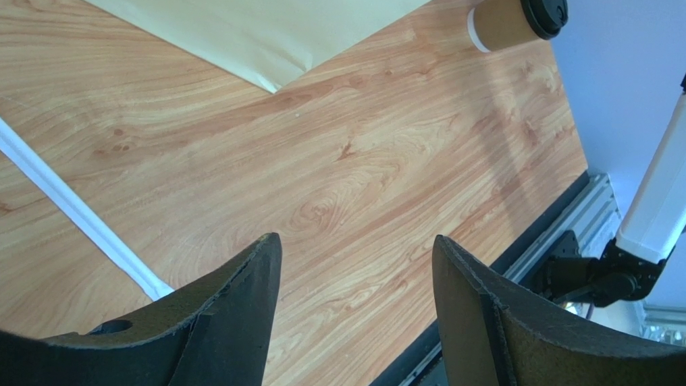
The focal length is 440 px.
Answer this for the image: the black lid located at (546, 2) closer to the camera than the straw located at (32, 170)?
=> no
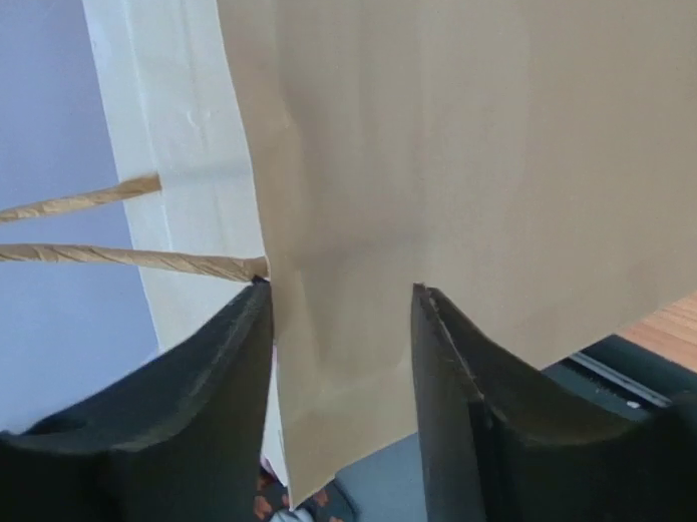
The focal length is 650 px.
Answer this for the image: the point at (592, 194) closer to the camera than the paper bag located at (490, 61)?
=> no
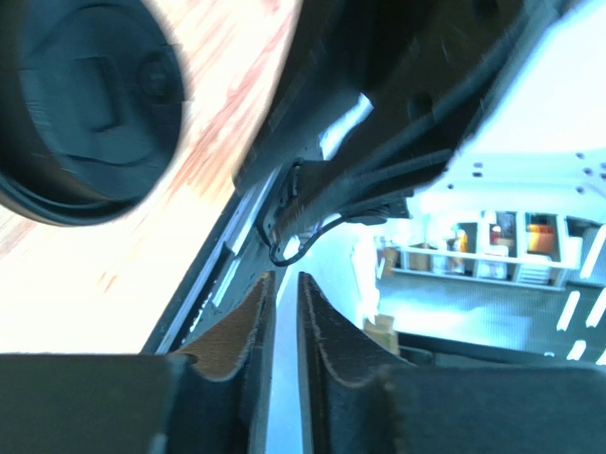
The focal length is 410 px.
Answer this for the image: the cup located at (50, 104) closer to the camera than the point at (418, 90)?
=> yes
